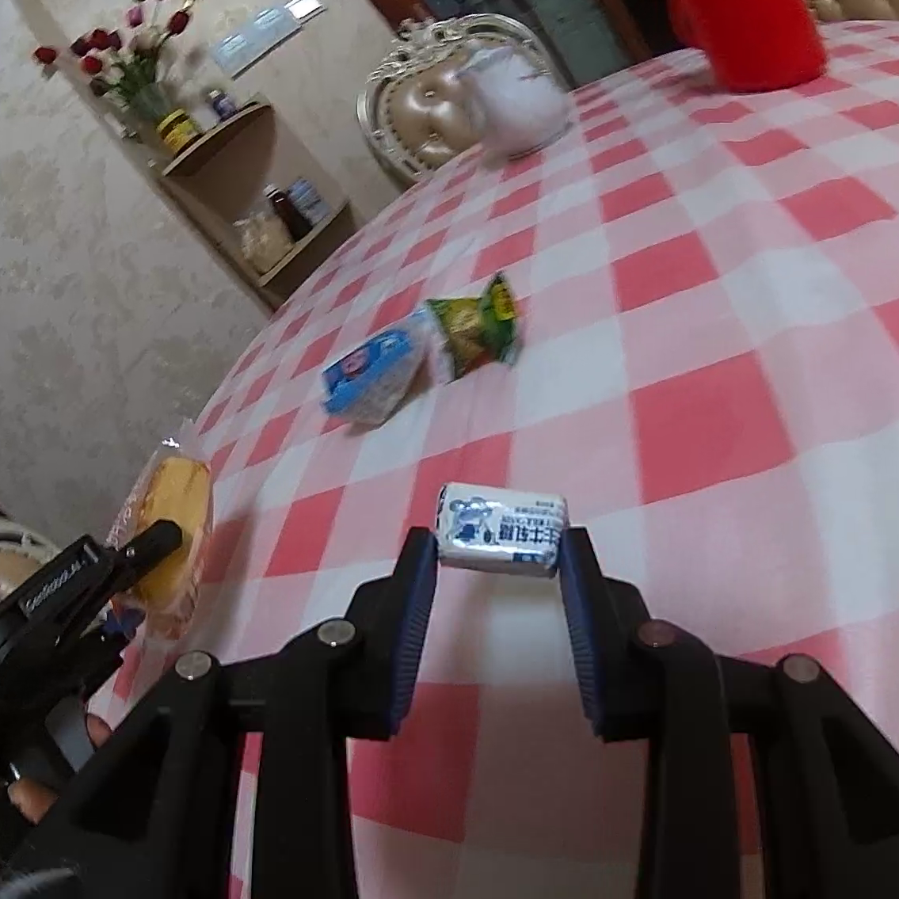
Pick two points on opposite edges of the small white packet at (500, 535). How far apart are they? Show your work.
Real size ≈ 2.2 cm
Edges: (496, 572), (506, 488)
Size in the image = √((506 - 496)² + (572 - 488)²) = 85 px
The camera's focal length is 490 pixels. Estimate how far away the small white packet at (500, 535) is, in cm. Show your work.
Depth = focal length · real size / size in the image = 490 · 2.2 / 85 = 12.7 cm
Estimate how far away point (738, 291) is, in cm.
19.0
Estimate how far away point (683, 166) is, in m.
0.299
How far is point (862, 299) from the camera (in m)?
0.147
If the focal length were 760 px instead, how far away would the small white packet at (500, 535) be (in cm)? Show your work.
Depth = focal length · real size / size in the image = 760 · 2.2 / 85 = 19.7 cm
